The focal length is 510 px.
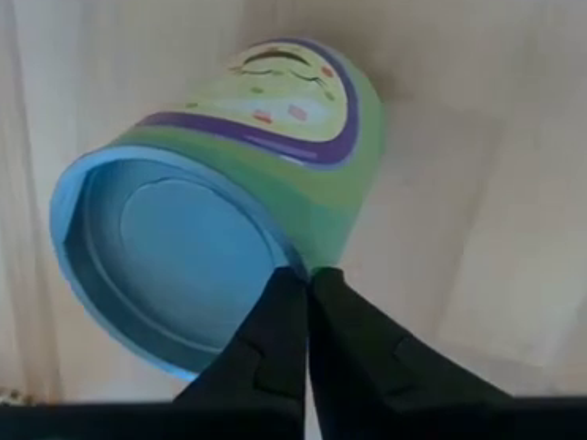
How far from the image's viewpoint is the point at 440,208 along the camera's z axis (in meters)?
0.192

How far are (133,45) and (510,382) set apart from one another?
0.203 m

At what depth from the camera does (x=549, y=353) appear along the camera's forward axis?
210 millimetres

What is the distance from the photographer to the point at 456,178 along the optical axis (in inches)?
7.31

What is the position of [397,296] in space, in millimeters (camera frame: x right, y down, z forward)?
(42, 31, 213)

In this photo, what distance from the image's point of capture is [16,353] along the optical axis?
0.288 m

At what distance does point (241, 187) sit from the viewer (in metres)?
0.100

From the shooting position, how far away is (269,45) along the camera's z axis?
5.89 inches

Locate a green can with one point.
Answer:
(214, 197)

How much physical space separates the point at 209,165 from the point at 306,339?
42 mm

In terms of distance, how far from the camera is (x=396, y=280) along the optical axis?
8.26 inches

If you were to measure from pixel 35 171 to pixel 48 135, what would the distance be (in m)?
0.021

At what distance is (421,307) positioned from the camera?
0.699 ft

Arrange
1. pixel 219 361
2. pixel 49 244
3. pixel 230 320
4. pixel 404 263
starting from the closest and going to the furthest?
pixel 219 361 < pixel 230 320 < pixel 404 263 < pixel 49 244

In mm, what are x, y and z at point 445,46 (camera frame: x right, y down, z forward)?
(48, -56, 167)

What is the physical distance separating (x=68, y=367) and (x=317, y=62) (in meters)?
0.231

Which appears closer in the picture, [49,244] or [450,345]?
[450,345]

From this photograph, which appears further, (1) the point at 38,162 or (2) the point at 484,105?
(1) the point at 38,162
